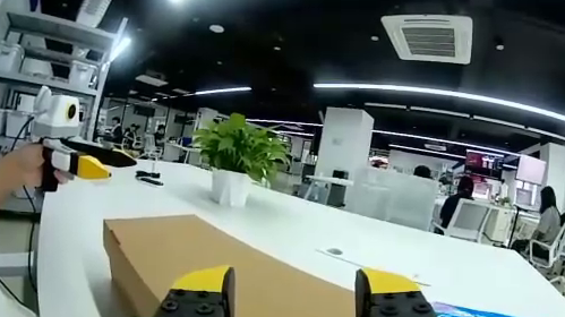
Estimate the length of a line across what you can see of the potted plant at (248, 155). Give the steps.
Physical size: about 26.5 cm
Opposite edges: (213, 170), (281, 142)
Apparent size = sqrt((281 - 213)^2 + (170 - 142)^2) = 74 px
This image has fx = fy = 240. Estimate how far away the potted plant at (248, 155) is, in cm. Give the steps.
Distance = focal length * physical size / apparent size = 240 * 26.5 / 74 = 85.9 cm
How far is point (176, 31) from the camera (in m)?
3.025
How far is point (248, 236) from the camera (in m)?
0.570
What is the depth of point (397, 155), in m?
5.209
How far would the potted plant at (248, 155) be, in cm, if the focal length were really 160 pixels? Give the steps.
Distance = focal length * physical size / apparent size = 160 * 26.5 / 74 = 57.3 cm
